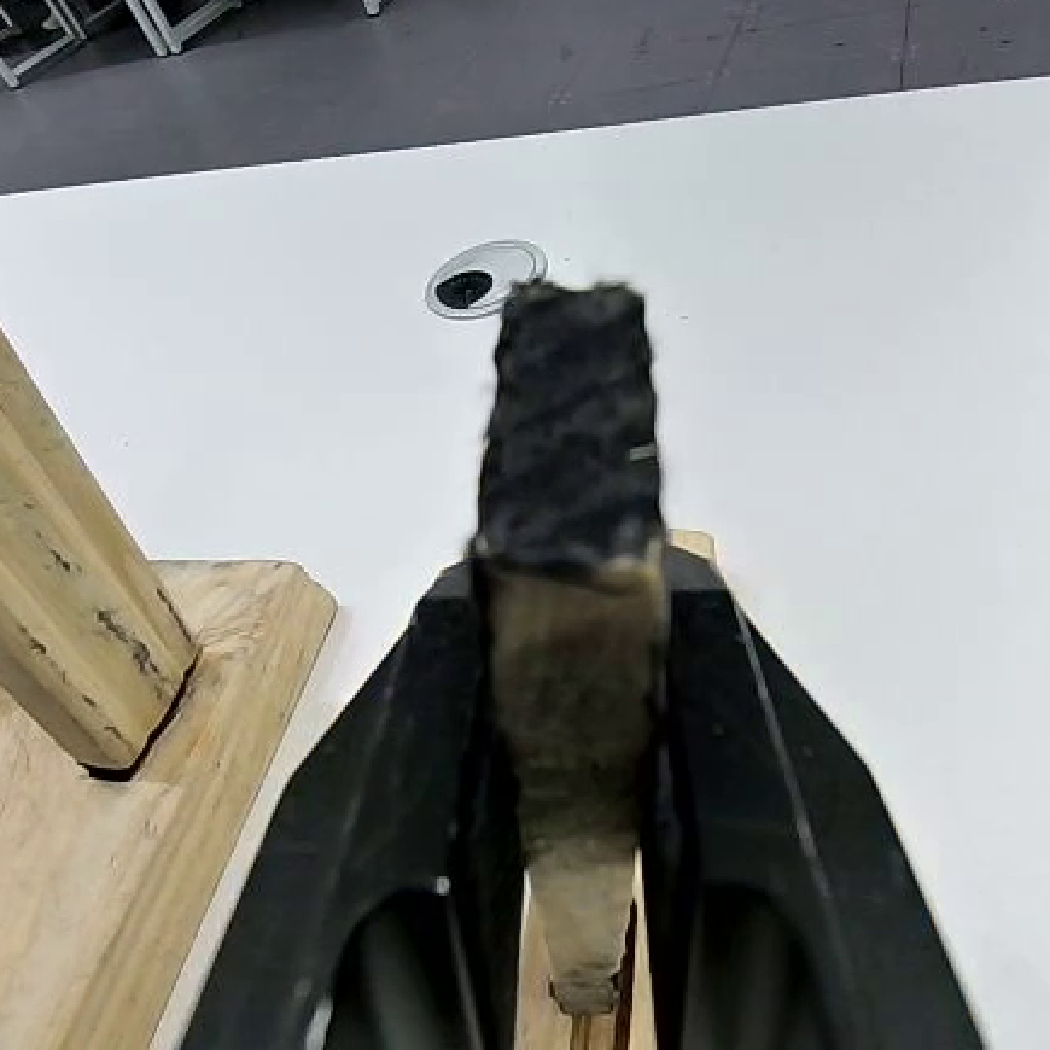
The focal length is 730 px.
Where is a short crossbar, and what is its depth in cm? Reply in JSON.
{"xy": [570, 498], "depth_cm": 5.9}
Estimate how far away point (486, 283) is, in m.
0.321
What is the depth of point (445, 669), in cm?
6.8
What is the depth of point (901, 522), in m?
0.205
